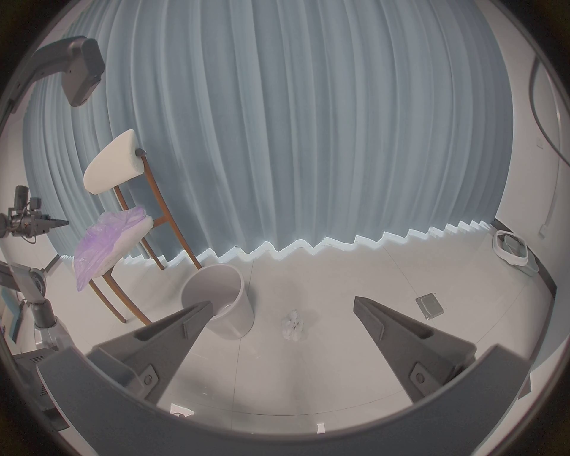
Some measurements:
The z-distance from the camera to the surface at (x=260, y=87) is 18.5 in.
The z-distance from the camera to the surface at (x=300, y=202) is 32.5 in.
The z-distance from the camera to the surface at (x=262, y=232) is 39.7 in.
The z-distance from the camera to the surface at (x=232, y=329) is 19.4 in.
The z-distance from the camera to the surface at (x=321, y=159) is 26.2 in.
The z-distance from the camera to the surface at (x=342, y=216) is 33.9 in.
